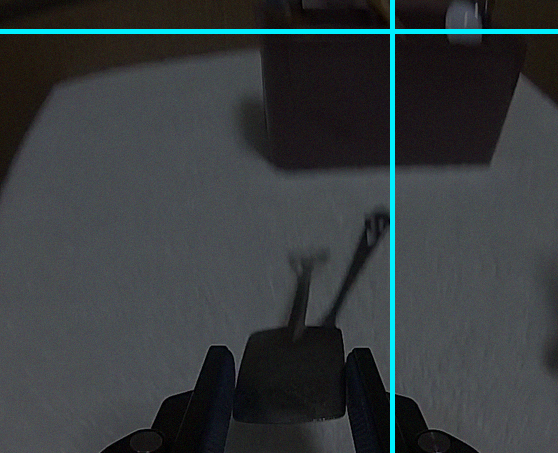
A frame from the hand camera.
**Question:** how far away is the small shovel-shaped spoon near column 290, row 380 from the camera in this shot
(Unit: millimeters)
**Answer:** ~124 mm

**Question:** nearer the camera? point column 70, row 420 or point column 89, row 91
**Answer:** point column 70, row 420

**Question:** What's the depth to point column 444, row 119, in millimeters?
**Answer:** ~285 mm

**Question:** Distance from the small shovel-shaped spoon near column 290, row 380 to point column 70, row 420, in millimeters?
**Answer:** ~123 mm

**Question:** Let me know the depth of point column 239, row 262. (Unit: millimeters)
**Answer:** ~249 mm

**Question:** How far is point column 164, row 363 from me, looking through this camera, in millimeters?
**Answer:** ~201 mm

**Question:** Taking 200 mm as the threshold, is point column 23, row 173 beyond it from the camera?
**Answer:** yes

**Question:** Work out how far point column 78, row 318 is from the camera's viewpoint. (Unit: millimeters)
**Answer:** ~220 mm

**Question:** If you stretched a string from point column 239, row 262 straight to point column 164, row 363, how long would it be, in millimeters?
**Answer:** ~75 mm

